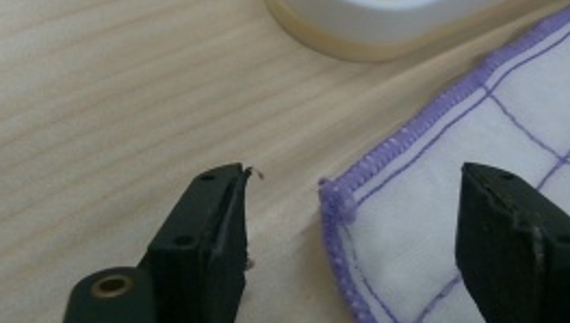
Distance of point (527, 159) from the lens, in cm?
15.2
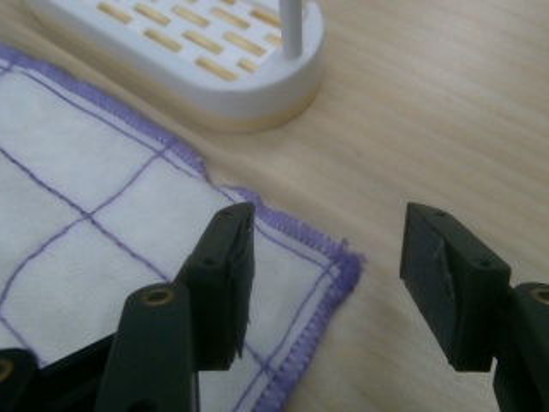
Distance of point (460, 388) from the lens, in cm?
10.7
